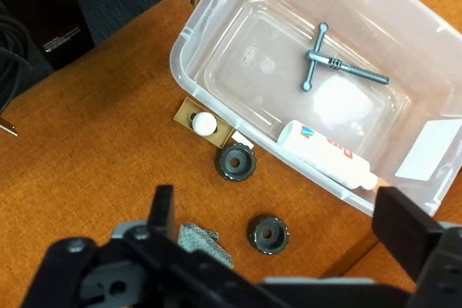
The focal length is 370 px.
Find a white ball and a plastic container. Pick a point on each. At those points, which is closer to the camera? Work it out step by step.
White ball: pixel (204, 121), depth ≈ 53.6 cm
Plastic container: pixel (409, 122), depth ≈ 60.8 cm
Compare the depths: 53.6 < 60.8
Answer: white ball
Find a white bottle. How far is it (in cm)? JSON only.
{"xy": [306, 143], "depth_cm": 53.1}
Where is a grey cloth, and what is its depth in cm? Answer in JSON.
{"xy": [198, 239], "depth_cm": 50.5}
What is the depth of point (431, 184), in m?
0.52
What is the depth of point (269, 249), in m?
0.54
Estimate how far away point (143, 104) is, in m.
0.56
